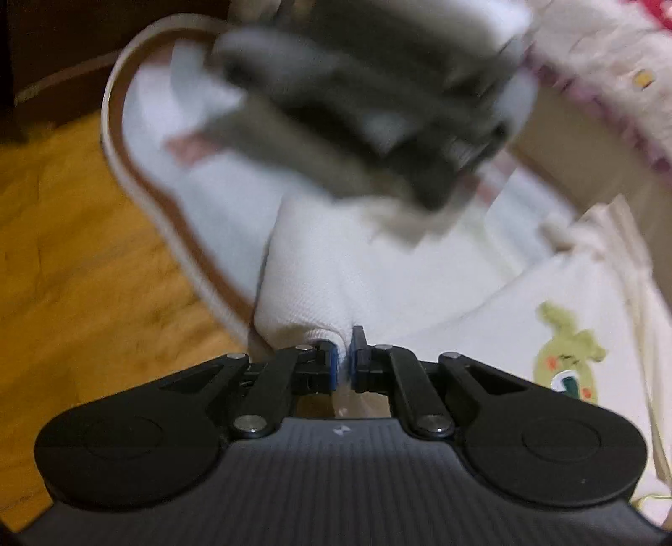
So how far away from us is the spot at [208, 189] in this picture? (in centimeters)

roughly 28.1 centimeters

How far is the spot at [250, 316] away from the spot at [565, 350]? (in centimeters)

roughly 31.5 centimeters

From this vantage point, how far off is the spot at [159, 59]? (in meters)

roughly 0.307 meters

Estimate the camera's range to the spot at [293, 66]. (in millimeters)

roughly 240 millimeters

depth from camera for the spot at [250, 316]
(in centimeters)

roughly 21.8 centimeters

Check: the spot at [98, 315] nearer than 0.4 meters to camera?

yes

